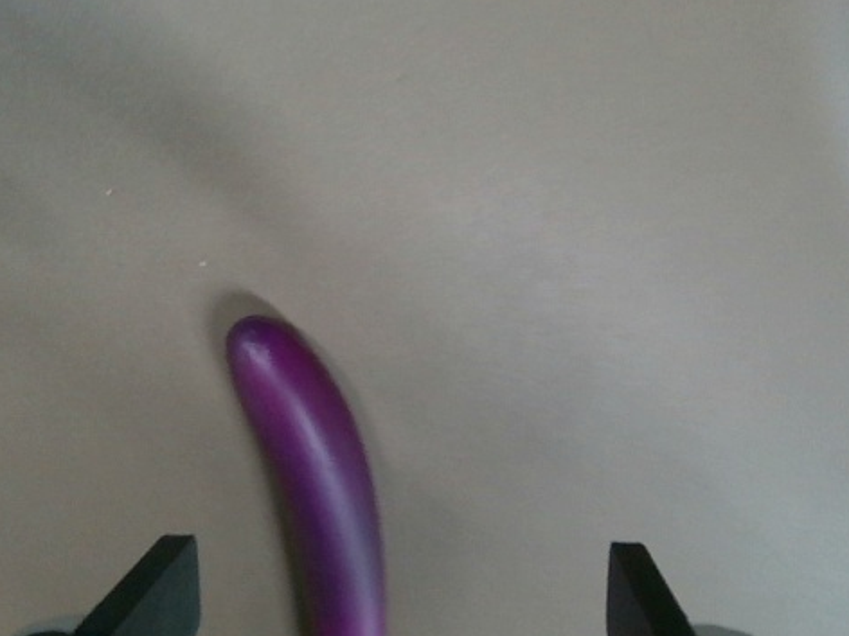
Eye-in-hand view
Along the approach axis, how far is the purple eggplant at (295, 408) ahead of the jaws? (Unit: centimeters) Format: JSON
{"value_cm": 11.0}
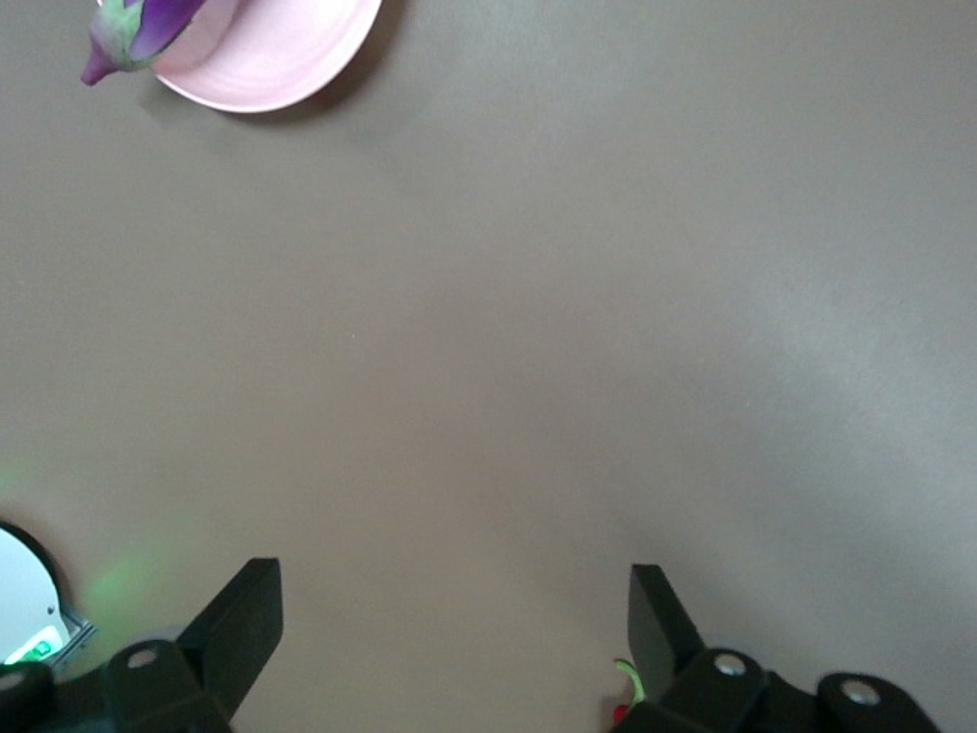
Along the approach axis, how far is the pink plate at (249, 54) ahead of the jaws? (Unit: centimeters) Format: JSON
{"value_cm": 22.7}
